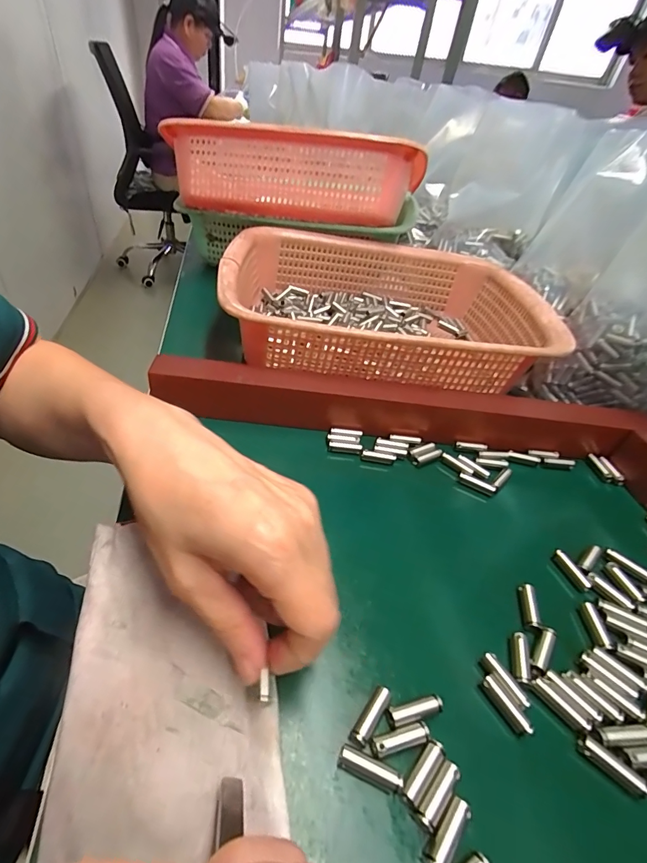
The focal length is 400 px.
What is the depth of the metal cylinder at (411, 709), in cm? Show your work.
Opposite edges: (388, 719), (443, 702)
Actual size ≈ 2.5 cm
Apparent size = sqrt((443 - 388)^2 + (719 - 702)^2) = 58 px
Depth = focal length * actual size / apparent size = 400 * 2.5 / 58 = 17.2 cm
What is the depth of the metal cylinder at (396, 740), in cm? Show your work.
Opposite edges: (371, 750), (428, 730)
Actual size ≈ 2.6 cm
Apparent size = sqrt((428 - 371)^2 + (750 - 730)^2) = 60 px
Depth = focal length * actual size / apparent size = 400 * 2.6 / 60 = 17.3 cm
